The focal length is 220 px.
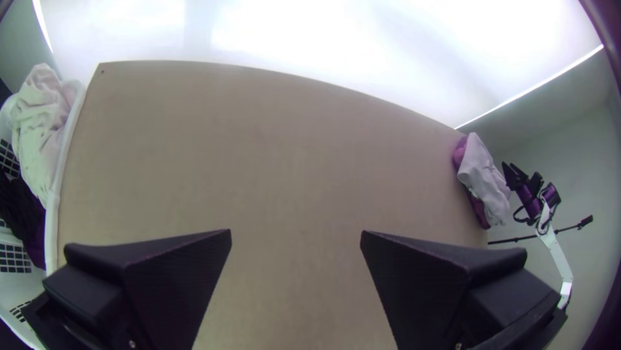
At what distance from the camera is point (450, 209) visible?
52.4cm

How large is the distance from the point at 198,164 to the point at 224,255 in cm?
25.1

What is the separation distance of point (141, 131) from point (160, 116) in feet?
0.132

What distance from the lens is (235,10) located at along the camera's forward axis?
438 millimetres

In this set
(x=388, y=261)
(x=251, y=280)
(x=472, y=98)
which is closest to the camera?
(x=388, y=261)

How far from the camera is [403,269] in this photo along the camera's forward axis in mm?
70

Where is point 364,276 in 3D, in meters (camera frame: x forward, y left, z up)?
(0.370, -0.128, -0.179)

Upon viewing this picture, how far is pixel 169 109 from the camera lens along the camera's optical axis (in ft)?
1.040

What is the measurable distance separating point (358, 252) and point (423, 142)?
0.373 m

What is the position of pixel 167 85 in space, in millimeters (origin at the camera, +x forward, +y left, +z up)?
(325, 225, 165)

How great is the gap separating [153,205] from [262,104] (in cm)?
25.0

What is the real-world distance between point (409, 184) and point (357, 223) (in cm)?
18.7

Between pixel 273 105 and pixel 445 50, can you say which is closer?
pixel 273 105

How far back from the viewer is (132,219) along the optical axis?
0.846ft

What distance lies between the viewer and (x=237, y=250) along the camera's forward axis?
305 millimetres

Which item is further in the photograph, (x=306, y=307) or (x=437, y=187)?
(x=437, y=187)

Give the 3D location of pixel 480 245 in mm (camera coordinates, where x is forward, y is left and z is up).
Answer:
(570, -668, -240)

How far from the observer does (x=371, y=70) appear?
67.7cm

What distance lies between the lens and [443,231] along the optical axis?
0.489m

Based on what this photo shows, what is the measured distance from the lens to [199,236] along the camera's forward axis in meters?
0.083

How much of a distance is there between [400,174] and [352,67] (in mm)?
418

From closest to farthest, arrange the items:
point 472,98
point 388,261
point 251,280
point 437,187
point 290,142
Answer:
point 388,261 → point 251,280 → point 290,142 → point 437,187 → point 472,98

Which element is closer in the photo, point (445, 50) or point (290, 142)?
point (290, 142)
